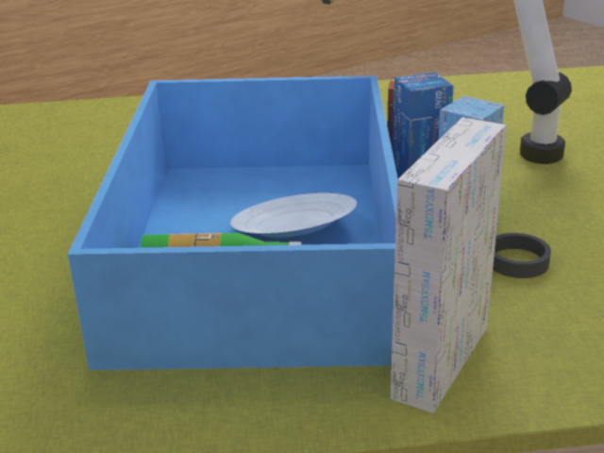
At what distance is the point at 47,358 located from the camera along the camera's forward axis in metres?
1.113

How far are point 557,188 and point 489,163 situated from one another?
1.872ft

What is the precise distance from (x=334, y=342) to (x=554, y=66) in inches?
29.38

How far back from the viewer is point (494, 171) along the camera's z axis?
100.5cm

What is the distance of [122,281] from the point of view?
1.025 meters

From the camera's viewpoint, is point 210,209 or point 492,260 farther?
point 210,209

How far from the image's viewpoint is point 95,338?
1065mm

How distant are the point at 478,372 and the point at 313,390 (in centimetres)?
20.6

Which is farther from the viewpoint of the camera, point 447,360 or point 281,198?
point 281,198

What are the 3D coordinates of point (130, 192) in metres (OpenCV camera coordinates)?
(-0.257, -0.050, 1.296)

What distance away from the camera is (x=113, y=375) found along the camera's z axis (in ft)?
3.541

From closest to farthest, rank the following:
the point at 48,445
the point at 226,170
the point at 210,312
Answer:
1. the point at 48,445
2. the point at 210,312
3. the point at 226,170

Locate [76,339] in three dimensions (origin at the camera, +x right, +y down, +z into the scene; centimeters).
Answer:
(-29.9, 15.0, 114.7)

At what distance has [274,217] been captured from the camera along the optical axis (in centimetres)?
141.5

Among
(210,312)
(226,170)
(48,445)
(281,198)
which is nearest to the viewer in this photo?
(48,445)

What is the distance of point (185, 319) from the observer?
1.050m

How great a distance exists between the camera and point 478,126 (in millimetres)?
1001

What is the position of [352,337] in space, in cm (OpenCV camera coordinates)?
(6.2, 13.6, 106.1)

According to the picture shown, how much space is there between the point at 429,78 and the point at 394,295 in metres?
0.548

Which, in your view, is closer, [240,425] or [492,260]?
[240,425]

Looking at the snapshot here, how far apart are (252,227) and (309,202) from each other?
0.125 meters

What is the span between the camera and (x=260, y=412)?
1011mm

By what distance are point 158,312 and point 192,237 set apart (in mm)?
225
